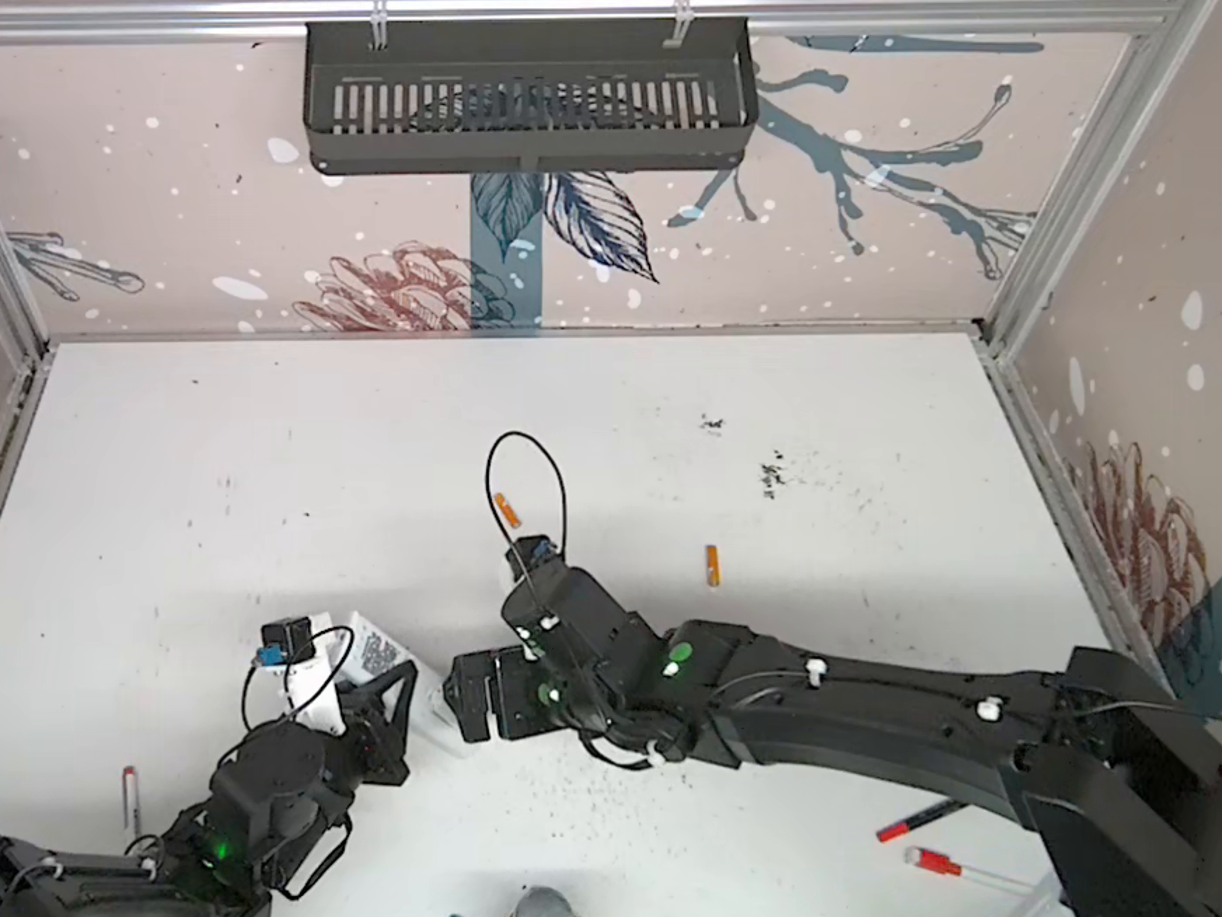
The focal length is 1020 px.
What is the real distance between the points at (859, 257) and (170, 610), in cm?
88.4
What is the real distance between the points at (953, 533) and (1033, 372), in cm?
32.9
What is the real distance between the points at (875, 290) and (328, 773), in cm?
87.7
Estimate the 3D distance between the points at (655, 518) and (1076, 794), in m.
0.655
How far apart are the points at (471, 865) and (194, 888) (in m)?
0.292
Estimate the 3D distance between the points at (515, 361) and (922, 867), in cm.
68.9
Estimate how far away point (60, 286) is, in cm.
125.1
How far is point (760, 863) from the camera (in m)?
0.846
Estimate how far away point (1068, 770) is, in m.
0.448
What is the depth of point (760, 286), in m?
1.241
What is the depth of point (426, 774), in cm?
89.9
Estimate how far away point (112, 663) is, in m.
0.978
